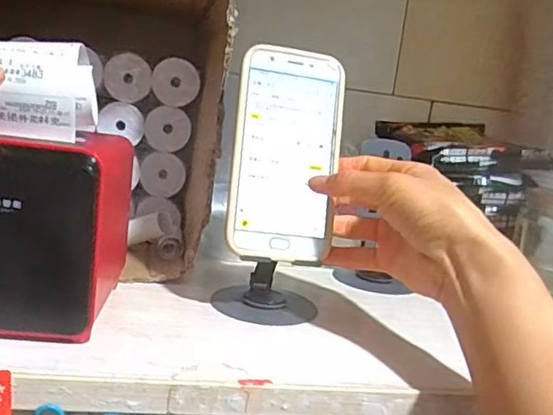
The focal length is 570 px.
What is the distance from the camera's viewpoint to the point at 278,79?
1.354 feet

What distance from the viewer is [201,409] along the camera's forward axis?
31.0 centimetres

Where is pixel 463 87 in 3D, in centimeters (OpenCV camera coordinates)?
(23.5, -15.1, 71.8)

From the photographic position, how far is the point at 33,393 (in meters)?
0.29

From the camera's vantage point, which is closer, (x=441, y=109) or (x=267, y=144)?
(x=267, y=144)

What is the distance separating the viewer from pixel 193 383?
1.013ft

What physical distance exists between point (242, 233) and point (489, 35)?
1.555ft

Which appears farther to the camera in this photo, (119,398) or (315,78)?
(315,78)

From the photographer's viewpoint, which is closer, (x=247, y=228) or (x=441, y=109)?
(x=247, y=228)

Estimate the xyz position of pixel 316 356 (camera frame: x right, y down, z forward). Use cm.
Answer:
(2.5, 9.5, 36.2)

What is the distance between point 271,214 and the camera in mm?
401

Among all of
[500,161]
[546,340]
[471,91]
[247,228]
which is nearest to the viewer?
[546,340]

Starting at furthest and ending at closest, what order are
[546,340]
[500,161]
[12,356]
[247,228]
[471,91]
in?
[471,91], [500,161], [247,228], [12,356], [546,340]

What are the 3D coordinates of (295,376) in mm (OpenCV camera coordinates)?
(11, 98, 329)

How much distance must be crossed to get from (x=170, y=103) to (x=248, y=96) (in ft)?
0.56

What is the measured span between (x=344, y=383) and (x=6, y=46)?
10.80 inches

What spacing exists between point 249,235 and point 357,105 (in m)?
0.37

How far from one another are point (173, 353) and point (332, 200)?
0.511 ft

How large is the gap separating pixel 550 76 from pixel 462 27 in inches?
4.72

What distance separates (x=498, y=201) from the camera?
59.8cm

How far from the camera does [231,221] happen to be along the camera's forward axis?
1.295 ft

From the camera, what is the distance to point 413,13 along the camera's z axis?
695 mm

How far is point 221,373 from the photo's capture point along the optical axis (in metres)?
0.32
